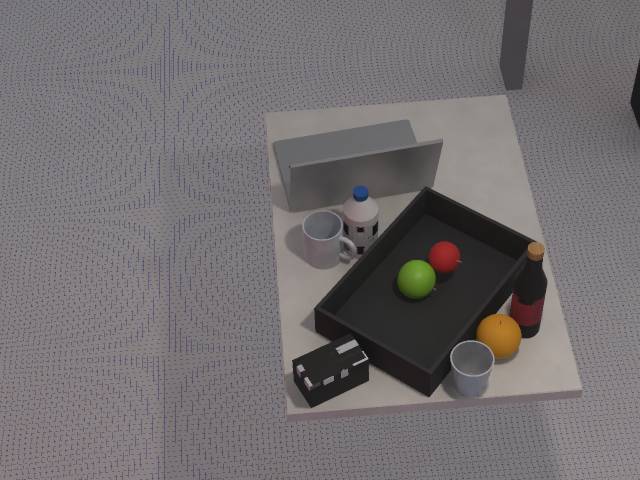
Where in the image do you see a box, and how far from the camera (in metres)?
(330, 370), 2.252 metres

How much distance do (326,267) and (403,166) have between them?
0.256 m

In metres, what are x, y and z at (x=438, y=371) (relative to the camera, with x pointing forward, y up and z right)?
(2.265, -0.239, 0.215)

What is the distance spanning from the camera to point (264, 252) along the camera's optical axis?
3523 mm

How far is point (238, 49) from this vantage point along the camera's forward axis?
4.091 meters

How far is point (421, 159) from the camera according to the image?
250.0cm

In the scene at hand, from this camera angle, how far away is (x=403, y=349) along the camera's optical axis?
2360 mm

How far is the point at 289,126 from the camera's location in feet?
9.066

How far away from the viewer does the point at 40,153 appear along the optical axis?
12.483ft

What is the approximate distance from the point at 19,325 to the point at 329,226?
123.3 cm

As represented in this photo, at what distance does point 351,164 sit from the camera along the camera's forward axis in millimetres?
2458

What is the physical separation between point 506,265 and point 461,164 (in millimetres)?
292

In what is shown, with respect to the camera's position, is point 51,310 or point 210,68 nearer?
point 51,310

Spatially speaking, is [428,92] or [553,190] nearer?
[553,190]

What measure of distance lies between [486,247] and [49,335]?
4.512 feet

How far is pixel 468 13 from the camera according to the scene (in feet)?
13.700

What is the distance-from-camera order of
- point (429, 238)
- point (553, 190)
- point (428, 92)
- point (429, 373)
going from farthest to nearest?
point (428, 92), point (553, 190), point (429, 238), point (429, 373)

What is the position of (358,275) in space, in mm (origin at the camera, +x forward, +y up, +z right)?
(2428, -69, 75)

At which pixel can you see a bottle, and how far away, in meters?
(529, 292), 2.266 meters
